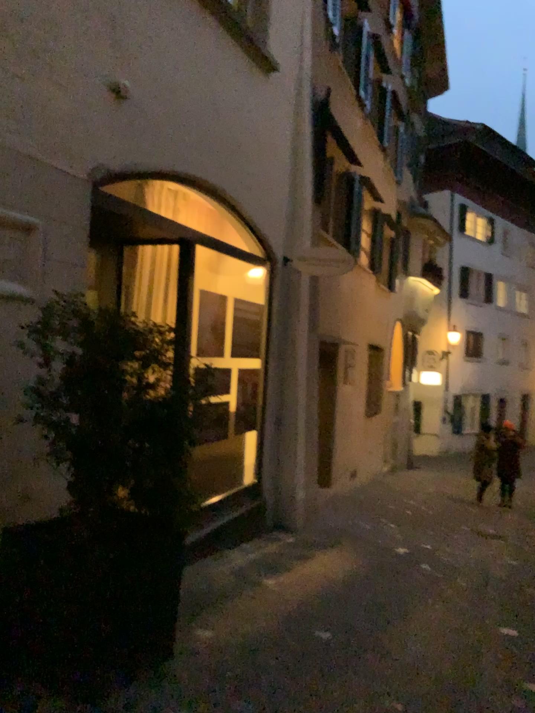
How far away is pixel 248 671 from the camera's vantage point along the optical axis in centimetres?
278

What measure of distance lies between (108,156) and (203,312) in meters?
1.65

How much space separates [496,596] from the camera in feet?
15.0

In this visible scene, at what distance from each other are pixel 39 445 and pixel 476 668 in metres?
2.57

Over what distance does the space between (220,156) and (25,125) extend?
1.99m

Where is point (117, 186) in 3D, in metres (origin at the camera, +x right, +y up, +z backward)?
(-0.87, 0.95, -3.46)

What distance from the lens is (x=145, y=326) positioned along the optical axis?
109 inches

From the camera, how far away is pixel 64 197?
9.92 feet

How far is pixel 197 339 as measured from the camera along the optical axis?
468 centimetres

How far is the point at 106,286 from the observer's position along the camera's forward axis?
4.42 m

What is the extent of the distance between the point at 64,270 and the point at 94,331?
75 cm

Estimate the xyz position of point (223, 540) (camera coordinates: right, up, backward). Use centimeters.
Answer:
(-36, -159, -494)

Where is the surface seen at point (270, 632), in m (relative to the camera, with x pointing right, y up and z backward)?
(0.02, -1.55, -3.25)

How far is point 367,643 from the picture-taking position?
3303mm

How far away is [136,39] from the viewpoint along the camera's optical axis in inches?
139

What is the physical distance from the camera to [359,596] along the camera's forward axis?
4.09 meters

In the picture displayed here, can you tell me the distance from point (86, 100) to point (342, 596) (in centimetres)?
345
